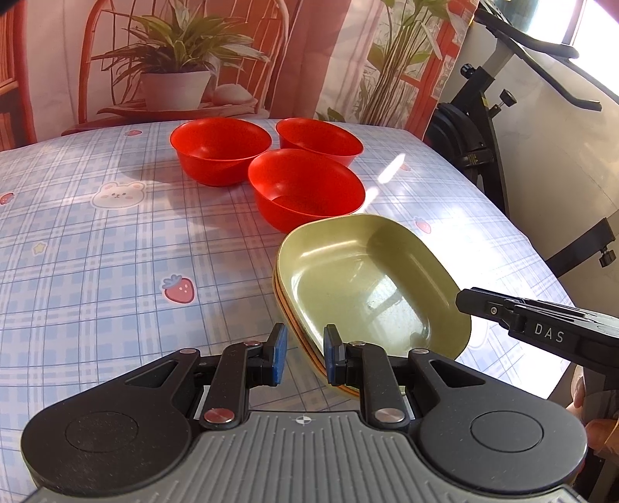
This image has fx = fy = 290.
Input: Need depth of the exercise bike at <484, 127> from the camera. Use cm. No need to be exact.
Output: roughly 69 cm
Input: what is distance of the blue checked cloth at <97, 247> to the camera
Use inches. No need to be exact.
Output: roughly 9 in
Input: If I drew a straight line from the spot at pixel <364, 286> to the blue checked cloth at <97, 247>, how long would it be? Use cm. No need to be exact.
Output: roughly 24 cm
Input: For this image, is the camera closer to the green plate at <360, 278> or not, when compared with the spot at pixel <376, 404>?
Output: no
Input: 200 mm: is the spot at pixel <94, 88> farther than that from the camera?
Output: yes
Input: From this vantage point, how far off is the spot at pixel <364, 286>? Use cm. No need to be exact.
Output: roughly 23 cm
